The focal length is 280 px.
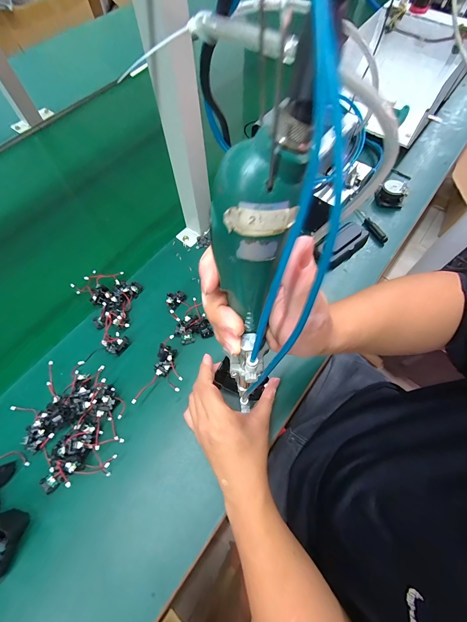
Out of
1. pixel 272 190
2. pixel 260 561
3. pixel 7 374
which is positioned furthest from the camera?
pixel 7 374

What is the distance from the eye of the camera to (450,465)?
270 millimetres

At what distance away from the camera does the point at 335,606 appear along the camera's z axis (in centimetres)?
29.8

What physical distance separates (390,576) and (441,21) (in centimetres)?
95.7

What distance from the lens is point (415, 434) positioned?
1.062 feet

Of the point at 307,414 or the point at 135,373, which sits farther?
the point at 307,414

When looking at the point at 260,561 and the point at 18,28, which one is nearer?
the point at 260,561

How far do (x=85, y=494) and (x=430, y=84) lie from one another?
106.2cm

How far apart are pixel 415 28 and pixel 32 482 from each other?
1084 millimetres

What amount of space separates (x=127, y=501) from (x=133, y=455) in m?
0.052

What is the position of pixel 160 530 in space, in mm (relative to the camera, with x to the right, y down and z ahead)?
(-90, 269, 345)

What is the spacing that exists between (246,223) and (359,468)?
0.375m

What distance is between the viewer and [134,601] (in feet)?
1.036

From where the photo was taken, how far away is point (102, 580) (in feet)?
1.064

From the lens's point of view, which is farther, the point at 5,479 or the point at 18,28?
the point at 18,28

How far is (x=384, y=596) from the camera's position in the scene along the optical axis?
0.261 metres

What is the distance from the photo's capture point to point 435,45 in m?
0.599

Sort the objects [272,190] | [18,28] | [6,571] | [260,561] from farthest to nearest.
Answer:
1. [18,28]
2. [6,571]
3. [260,561]
4. [272,190]

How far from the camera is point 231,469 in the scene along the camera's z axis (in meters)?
0.321

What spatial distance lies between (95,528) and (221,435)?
0.666 ft

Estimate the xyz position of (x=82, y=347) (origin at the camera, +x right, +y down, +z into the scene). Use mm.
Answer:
(-238, 57, 441)

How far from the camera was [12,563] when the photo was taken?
0.334 metres

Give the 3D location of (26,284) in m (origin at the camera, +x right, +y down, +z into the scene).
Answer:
(-0.356, -0.047, 0.483)
